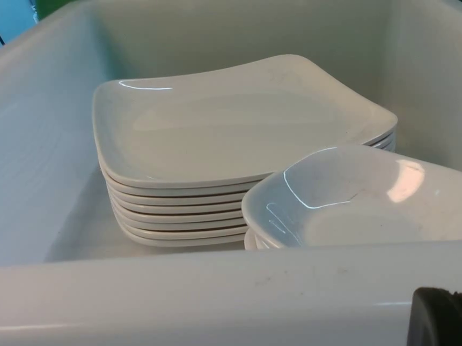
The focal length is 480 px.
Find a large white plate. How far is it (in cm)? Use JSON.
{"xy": [253, 114], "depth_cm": 46.0}
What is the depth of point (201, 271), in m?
0.14
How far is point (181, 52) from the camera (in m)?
0.56
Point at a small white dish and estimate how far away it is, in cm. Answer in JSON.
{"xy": [360, 194], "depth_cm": 29.8}
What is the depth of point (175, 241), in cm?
33.9
